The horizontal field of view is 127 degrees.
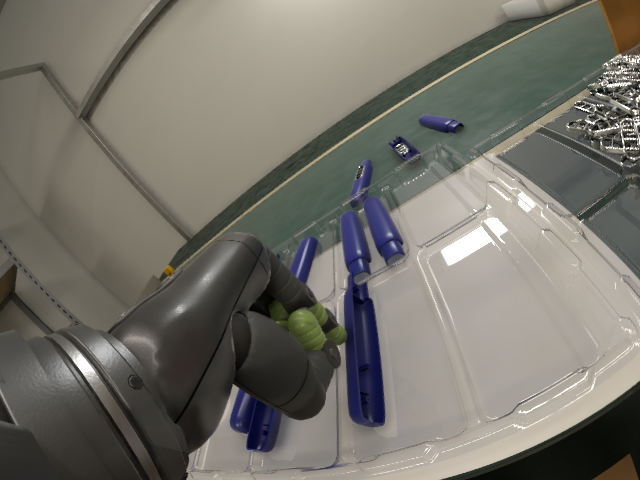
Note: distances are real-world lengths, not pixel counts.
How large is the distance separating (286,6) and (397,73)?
459mm

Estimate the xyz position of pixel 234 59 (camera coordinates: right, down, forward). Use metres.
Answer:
(-0.307, -0.647, 0.866)

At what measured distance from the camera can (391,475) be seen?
117 mm

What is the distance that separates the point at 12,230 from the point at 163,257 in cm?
110.5

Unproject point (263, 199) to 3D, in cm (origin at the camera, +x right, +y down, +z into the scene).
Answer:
(-16.0, -11.4, 80.0)

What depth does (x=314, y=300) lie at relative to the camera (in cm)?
16.4

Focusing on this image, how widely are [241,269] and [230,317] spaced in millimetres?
25

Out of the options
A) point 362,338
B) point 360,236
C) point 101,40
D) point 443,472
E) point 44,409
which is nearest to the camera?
point 44,409

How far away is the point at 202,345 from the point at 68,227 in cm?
191.1

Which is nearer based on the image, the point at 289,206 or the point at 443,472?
the point at 443,472

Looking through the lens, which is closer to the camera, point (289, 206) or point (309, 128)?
point (289, 206)

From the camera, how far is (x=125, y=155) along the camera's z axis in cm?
105.8

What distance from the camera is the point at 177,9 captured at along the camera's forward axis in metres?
0.739

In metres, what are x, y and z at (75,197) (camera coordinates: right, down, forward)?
(-1.334, -0.232, 1.169)

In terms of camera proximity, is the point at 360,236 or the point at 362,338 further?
the point at 360,236

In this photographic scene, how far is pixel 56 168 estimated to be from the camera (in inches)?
42.20

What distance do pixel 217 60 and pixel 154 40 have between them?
0.298m

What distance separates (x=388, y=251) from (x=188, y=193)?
113.2 centimetres

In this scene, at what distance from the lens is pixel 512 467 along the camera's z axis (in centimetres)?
47.1

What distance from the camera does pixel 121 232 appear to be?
4.210ft

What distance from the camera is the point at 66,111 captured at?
3.001 feet

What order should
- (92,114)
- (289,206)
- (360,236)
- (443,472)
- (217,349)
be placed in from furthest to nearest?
1. (92,114)
2. (289,206)
3. (360,236)
4. (443,472)
5. (217,349)

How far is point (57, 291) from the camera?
1202 mm
